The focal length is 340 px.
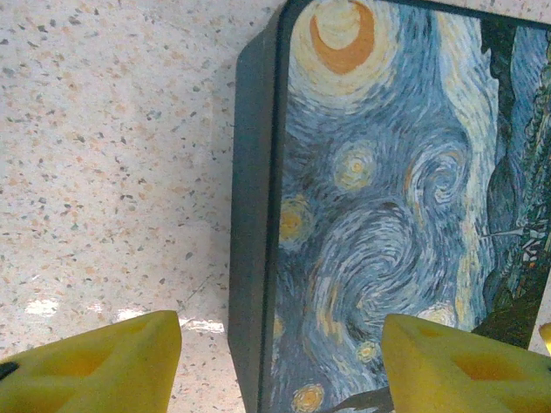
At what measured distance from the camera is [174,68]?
0.492ft

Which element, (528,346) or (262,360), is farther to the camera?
(528,346)

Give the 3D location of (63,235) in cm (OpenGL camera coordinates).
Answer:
(-9.8, -1.3, -15.5)

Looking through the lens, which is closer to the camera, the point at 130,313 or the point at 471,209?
the point at 471,209

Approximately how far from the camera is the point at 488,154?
0.385 feet

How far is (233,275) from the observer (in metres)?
0.168

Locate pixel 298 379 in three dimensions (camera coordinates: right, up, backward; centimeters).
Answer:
(0.8, -6.1, -11.9)

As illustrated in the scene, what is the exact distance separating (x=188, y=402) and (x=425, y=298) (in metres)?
0.151

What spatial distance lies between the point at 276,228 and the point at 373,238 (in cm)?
3.4

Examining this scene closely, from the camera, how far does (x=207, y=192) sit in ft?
0.554

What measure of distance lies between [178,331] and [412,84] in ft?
0.327

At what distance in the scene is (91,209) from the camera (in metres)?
0.155

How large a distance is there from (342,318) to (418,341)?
4.7 centimetres

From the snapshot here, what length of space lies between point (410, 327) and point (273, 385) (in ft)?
0.197

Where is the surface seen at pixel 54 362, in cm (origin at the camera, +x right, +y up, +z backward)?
(-4.3, -3.0, -6.5)

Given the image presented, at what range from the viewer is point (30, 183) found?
0.146 meters

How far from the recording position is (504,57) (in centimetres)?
10.9

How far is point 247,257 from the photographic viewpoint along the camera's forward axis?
0.438 ft

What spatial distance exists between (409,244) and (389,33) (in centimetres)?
6.8

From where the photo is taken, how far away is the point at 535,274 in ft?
0.465
